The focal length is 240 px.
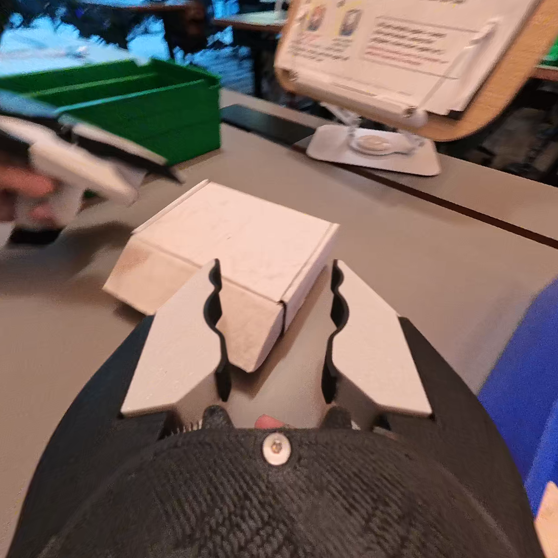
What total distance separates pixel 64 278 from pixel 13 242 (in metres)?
0.058

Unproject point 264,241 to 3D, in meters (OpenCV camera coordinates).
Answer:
(-0.013, -0.032, 0.209)

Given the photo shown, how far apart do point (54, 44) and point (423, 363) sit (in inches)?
62.01

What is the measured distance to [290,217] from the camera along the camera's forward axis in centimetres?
23.2

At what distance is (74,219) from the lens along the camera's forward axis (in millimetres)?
305

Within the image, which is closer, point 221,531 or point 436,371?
point 221,531

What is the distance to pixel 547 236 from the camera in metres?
0.308

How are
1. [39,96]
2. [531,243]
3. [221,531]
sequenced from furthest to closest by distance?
[39,96], [531,243], [221,531]

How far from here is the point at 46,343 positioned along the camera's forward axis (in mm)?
200

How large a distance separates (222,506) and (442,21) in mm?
429

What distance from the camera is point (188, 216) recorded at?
0.746ft

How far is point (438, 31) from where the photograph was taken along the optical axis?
0.875 feet

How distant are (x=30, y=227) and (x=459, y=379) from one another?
337mm

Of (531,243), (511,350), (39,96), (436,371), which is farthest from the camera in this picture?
(39,96)

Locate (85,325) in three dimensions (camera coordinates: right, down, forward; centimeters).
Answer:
(-17.3, 4.1, 21.2)

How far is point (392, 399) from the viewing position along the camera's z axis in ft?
0.206

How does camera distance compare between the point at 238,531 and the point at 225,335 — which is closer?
the point at 238,531

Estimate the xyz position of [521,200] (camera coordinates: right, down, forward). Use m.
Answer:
(0.358, -0.116, 0.360)

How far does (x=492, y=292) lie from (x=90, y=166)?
0.371m

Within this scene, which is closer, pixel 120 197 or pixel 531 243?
pixel 120 197

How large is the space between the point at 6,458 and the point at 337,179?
17.72 inches

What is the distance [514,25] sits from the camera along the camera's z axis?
0.233 metres

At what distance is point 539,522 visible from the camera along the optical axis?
12.3 cm
